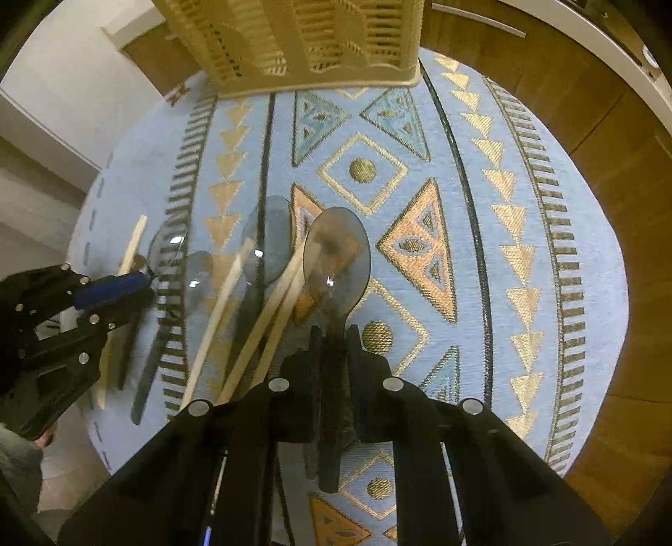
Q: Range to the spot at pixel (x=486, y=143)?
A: 0.148 m or so.
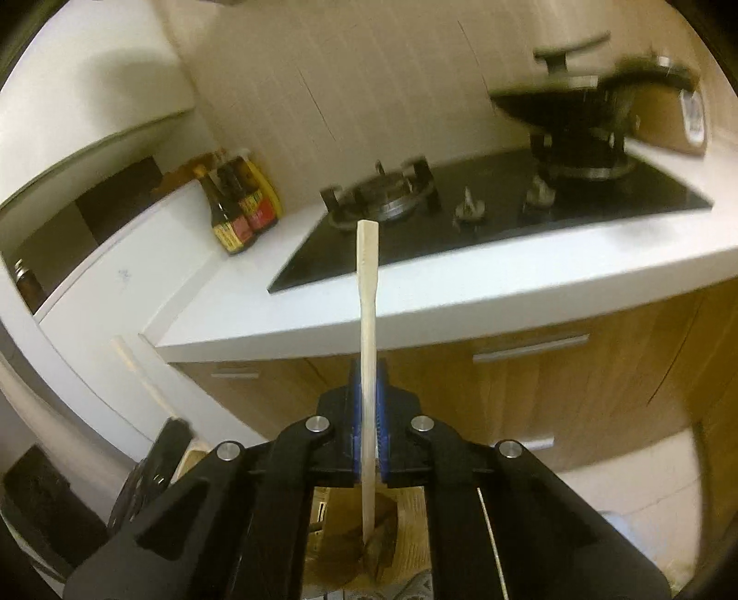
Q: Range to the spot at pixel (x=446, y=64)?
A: 0.515 m or so.
